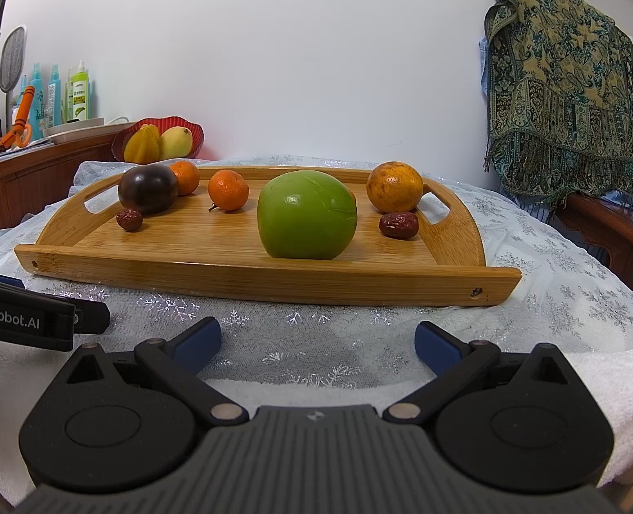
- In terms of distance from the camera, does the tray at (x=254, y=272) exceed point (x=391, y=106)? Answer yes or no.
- no
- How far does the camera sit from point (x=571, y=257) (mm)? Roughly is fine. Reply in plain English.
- That's 250 mm.
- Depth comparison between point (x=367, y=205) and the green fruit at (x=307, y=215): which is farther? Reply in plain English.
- The more distant is point (x=367, y=205).
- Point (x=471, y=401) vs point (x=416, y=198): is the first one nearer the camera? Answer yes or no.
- yes
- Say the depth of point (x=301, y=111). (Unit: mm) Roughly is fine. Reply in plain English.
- Close to 664 mm.
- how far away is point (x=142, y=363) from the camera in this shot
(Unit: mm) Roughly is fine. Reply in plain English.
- Around 70 mm.
